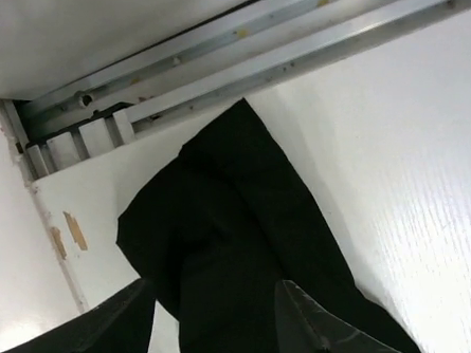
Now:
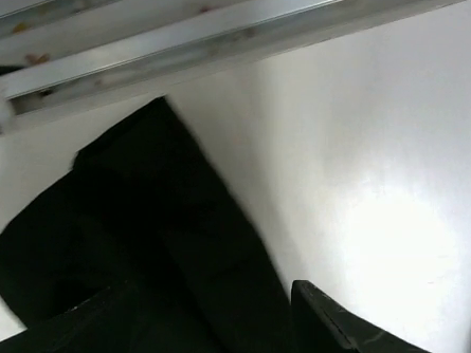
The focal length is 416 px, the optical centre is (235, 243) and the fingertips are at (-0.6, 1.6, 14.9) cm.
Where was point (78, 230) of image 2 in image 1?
[184, 196]
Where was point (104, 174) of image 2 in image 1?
[200, 159]
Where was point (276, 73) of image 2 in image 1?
[317, 82]
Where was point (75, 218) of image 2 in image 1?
[182, 187]
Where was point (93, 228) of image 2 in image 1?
[194, 194]
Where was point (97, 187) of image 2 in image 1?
[196, 167]
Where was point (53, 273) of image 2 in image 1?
[166, 229]
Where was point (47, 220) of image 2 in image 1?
[162, 192]
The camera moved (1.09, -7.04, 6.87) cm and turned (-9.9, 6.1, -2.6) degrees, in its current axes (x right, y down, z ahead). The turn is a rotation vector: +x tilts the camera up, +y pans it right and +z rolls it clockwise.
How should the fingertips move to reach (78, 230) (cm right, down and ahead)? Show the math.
In image 1: (184, 196)
Lens distortion: small
Without the rotation = (184, 196) rotated by (9.9, -6.1, 2.6) degrees = (139, 116)
Disparity in y = 116 - 230 = -114 px
Pixels from centre = 116 - 243 = -127 px
Depth = (focal length * move down - pixels from centre * move ahead) / disparity = (416 * (-7.04) - (-127) * 6.87) / (-114) = (-2928.64 - (-872.49)) / (-114) = -2056.15 / (-114) = 18.0 cm
Right of the camera = (x - centre x) * depth / focal length = (78 - 235) * 18.0 / 416 = -6.8 cm
Down from the camera = (y - centre y) * depth / focal length = (230 - 243) * 18.0 / 416 = -0.6 cm
From the fingertips = (right, down, depth) - fingertips = (-6.8, -0.6, 18.0) - (-0.6, 1.6, 14.9) = (-6.2, -2.2, 3.1) cm
Would the fingertips close on that exact spot? no
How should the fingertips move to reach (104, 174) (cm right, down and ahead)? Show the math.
In image 1: (200, 159)
Lens distortion: small
Without the rotation = (200, 159) rotated by (9.9, -6.1, 2.6) degrees = (157, 76)
Disparity in y = 76 - 174 = -98 px
Pixels from centre = 76 - 243 = -167 px
Depth = (focal length * move down - pixels from centre * move ahead) / disparity = (416 * (-7.04) - (-167) * 6.87) / (-98) = (-2928.64 - (-1147.29)) / (-98) = -1781.35 / (-98) = 18.2 cm
Right of the camera = (x - centre x) * depth / focal length = (104 - 235) * 18.2 / 416 = -5.7 cm
Down from the camera = (y - centre y) * depth / focal length = (174 - 243) * 18.2 / 416 = -3.0 cm
From the fingertips = (right, down, depth) - fingertips = (-5.7, -3.0, 18.2) - (-0.6, 1.6, 14.9) = (-5.1, -4.6, 3.3) cm
Would the fingertips close on that exact spot? no
